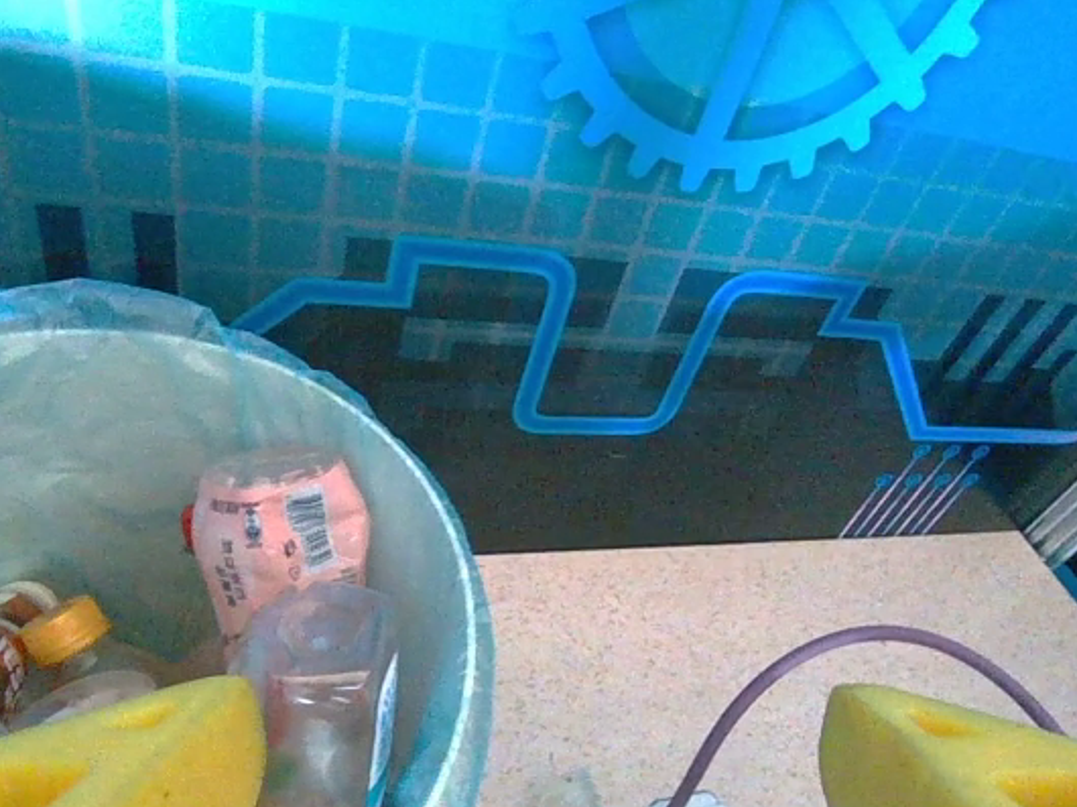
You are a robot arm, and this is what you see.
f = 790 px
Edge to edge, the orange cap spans 0.020 metres.
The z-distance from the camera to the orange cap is 0.317 metres.
